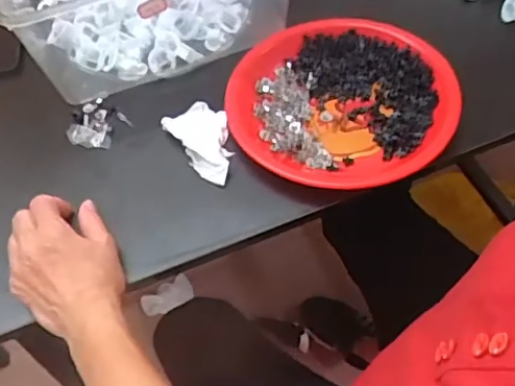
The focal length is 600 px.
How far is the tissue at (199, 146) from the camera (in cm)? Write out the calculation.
Opposite edges: (167, 116), (220, 186)
Actual span ≈ 8.8 cm
Span in pixels = √((220 − 167)² + (186 − 116)²) = 88 px
Depth = focal length × actual span / span in pixels = 600 × 8.8 / 88 = 60.0 cm
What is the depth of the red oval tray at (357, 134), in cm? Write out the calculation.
Opposite edges: (224, 103), (462, 103)
Actual span ≈ 24.5 cm
Span in pixels = 462 − 224 = 238 px
Depth = focal length × actual span / span in pixels = 600 × 24.5 / 238 = 61.8 cm
